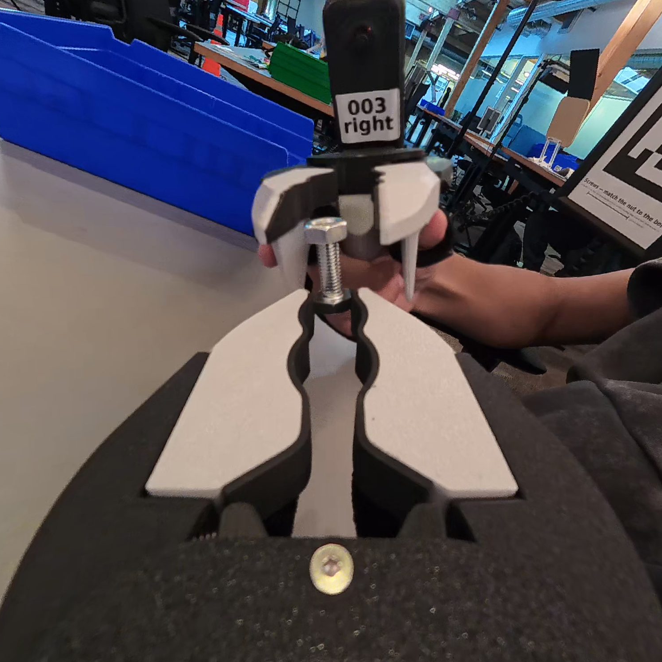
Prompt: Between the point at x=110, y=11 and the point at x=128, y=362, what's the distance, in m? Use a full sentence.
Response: In the real scene, the point at x=110, y=11 and the point at x=128, y=362 are separated by 3.821 meters, point to point.

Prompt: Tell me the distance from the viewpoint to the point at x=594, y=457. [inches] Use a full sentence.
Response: The point at x=594, y=457 has a depth from the camera of 9.1 inches.

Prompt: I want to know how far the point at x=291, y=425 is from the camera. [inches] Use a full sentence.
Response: Along the camera's viewing axis, the point at x=291, y=425 is 3.0 inches out.

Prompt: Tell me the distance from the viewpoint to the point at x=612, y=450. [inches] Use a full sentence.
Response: The estimated depth of the point at x=612, y=450 from the camera is 9.0 inches.

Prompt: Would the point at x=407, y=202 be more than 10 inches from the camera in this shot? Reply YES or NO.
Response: NO.

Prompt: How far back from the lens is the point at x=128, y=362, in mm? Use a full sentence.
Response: The camera sees the point at x=128, y=362 at a depth of 219 millimeters.

